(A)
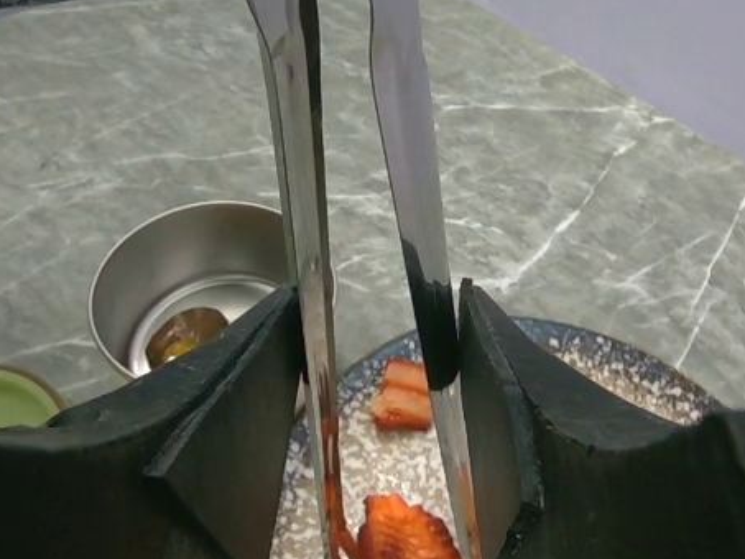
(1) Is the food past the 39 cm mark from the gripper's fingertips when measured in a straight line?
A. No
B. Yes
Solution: A
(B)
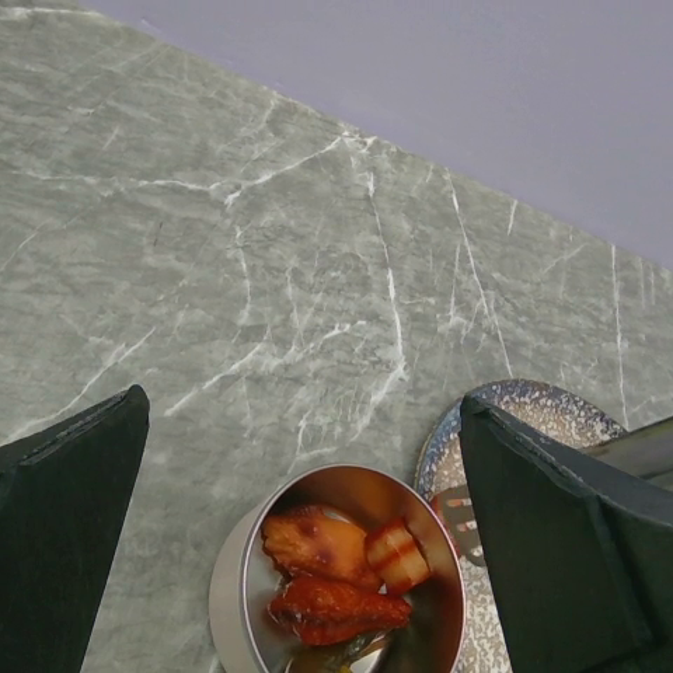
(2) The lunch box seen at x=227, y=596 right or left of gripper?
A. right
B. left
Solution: B
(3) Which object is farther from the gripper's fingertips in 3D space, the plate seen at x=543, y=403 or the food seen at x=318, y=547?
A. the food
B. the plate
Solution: B
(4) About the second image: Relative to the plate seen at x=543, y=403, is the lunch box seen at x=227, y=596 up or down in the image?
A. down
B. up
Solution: A
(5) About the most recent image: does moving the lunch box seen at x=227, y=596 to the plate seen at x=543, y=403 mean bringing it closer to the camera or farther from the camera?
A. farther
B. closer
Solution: A
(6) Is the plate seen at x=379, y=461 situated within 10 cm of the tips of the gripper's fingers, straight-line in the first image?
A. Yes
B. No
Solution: B
